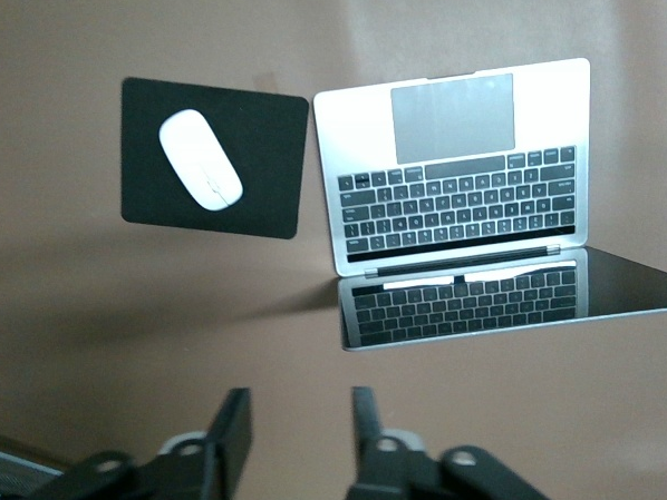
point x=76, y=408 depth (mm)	559
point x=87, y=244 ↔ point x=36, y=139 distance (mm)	128
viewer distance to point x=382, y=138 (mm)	480
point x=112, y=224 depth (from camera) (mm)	502
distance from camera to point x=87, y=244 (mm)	506
